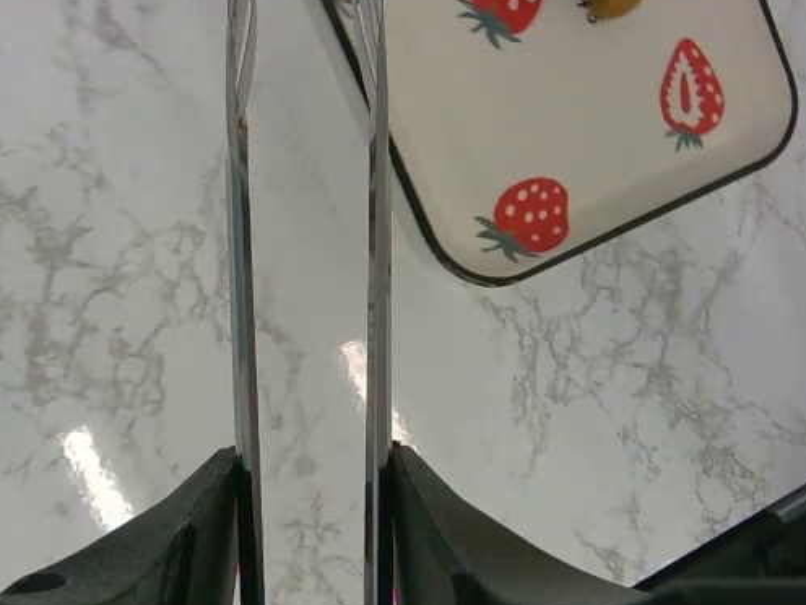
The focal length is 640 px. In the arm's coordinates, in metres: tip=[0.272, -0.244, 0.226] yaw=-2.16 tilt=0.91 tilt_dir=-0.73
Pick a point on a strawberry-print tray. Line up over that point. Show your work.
Strawberry-print tray: pixel (554, 127)
Going straight down, the gripper lands at: (251, 424)
Offset right in the picture ≈ 0.182 m
Offset up in the picture ≈ 0.177 m
Picture right, in the arm's axes = (cos(yaw), sin(yaw)) = (cos(-2.16), sin(-2.16)) = (-0.556, -0.831)
Picture up, in the arm's axes = (-sin(yaw), cos(yaw)) = (0.831, -0.556)
Move = offset right * picture right + offset up * picture up = 0.182 * (-0.556, -0.831) + 0.177 * (0.831, -0.556) = (0.046, -0.250) m
Goal = tip + move = (0.272, -0.244) + (0.046, -0.250) = (0.318, -0.494) m
Length of the move = sqrt(0.046^2 + (-0.250)^2) = 0.254 m
Lined up already (within 0.02 m)? 0.254 >= 0.02, so no
